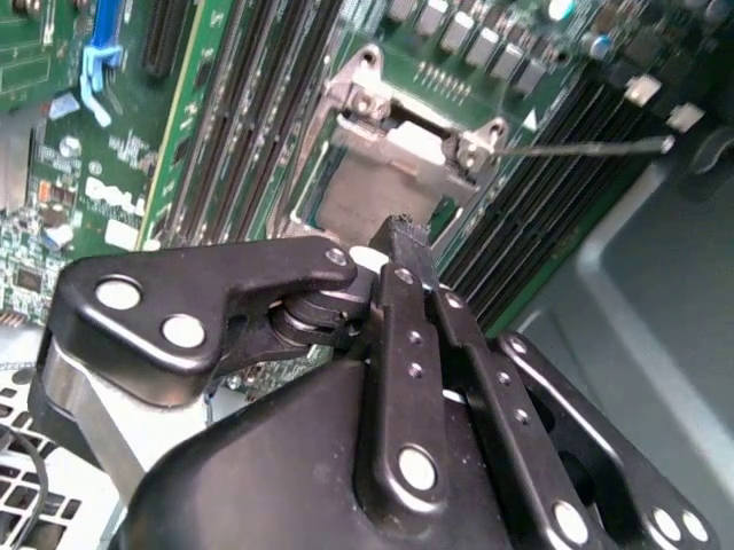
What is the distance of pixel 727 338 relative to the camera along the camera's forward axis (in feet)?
0.441

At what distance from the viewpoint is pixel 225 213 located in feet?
0.634

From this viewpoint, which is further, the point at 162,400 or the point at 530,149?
the point at 530,149

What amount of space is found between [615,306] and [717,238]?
4.1 cm

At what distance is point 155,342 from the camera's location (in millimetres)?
65

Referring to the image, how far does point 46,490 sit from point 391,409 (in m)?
0.251

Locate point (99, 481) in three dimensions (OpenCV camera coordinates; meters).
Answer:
(-0.148, 0.116, 0.248)

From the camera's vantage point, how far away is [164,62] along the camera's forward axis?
0.155 m

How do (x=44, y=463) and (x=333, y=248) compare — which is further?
(x=44, y=463)

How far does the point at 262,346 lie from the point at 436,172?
0.103m

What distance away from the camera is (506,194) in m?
0.189

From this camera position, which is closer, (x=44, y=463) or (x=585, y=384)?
(x=585, y=384)

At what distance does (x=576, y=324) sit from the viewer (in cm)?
18.9

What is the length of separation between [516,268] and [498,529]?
6.09 inches

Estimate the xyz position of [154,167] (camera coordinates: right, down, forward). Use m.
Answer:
(-0.087, -0.043, 0.186)

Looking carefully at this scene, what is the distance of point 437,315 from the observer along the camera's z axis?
0.384 feet

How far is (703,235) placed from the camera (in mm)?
156
